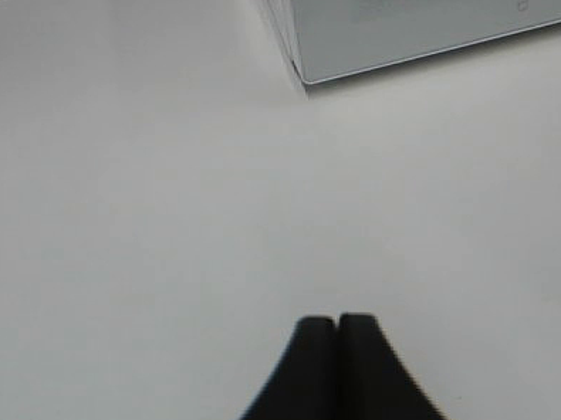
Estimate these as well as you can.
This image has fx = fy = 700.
Prompt: Please tell me the depth of the spot at [342, 161] as seen from the camera. Give it in cm. Leave out the unit.
Response: 49.3

Prompt: Tell me the distance from the viewpoint to the spot at [426, 37]. Give it in cm. Leave out the unit.
Response: 52.1

Prompt: Is the spot at [47, 134] more distant from the camera than 100 centimeters? Reply YES or NO.
Response: NO

Prompt: Depth estimate for the spot at [31, 46], please. Give it in cm. Leave out the unit.
Response: 64.4

Prompt: What's nearer the camera in this picture, the spot at [392, 249] or the spot at [114, 6]?
Response: spot at [392, 249]

Prompt: What's the camera depth reading for the spot at [124, 107], in cm? Leave out the unit.
Response: 57.0

Prompt: If you stretched a string from the spot at [114, 6] straight to the spot at [426, 37], how long would it be, in cm? Leave out the unit.
Response: 30.9

